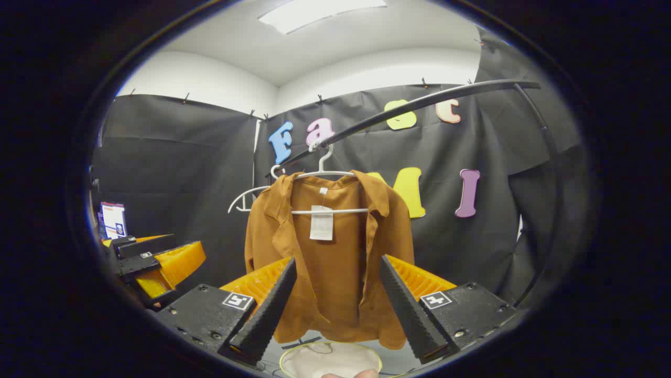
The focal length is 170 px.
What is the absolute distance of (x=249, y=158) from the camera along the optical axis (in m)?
1.11

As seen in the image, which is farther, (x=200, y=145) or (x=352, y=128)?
(x=200, y=145)

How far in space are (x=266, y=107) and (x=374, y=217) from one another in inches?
88.93

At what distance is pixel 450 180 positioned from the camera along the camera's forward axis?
813 millimetres

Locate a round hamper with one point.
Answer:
(329, 359)

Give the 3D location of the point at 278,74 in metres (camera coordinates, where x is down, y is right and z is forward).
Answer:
(-1.950, -0.856, 1.728)

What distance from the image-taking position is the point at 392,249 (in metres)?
0.32

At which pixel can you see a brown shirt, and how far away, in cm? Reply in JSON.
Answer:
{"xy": [329, 262], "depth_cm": 36.6}

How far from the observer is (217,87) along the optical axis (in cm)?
127.5

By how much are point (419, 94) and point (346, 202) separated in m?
1.17

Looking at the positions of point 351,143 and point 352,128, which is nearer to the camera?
point 352,128

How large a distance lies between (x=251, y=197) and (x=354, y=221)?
833 millimetres

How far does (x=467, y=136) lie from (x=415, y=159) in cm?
43.6

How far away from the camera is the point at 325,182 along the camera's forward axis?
0.41 m

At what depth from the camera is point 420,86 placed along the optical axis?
3.057ft

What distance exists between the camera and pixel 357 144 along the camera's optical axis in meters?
1.02

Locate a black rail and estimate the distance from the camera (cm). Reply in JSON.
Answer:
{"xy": [420, 103], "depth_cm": 20.4}

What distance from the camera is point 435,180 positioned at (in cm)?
84.4

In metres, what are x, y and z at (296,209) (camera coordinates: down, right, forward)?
(0.043, -0.094, 0.376)

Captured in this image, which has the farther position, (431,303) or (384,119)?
(384,119)
